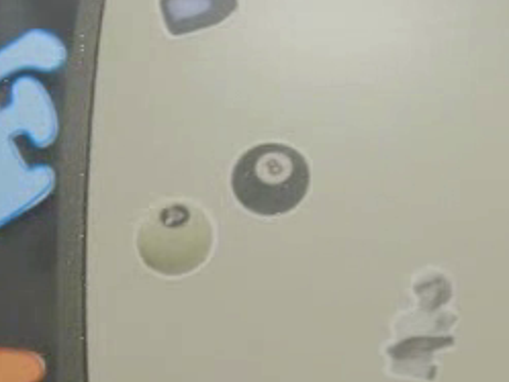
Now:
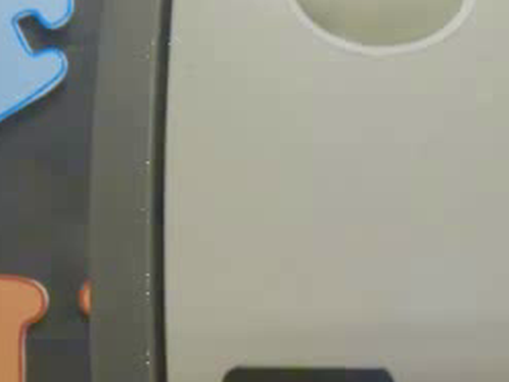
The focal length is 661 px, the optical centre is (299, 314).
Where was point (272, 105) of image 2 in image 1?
[131, 304]
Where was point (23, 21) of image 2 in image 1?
[17, 139]
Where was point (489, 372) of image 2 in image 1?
out of view
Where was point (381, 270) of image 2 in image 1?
[178, 379]
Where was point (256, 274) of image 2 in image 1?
out of view
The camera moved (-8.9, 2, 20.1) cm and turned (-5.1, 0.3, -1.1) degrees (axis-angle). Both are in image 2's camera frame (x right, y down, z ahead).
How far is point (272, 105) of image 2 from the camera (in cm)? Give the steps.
Match in image 1: (131, 304)
Lens distortion: too large to triangulate
Depth by eye ~ 16.0 cm
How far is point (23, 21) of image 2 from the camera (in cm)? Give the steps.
Match in image 1: (17, 139)
Lens distortion: too large to triangulate
Depth by eye ~ 75.7 cm
